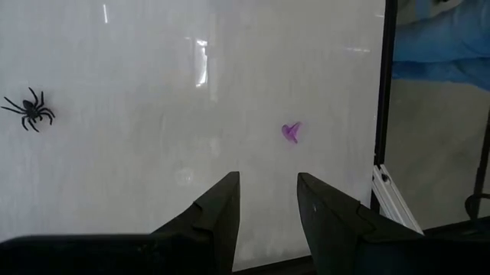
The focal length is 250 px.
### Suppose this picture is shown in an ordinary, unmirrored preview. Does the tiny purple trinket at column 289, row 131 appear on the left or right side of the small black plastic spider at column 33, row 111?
Right.

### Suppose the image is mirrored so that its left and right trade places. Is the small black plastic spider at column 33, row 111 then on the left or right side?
Right.

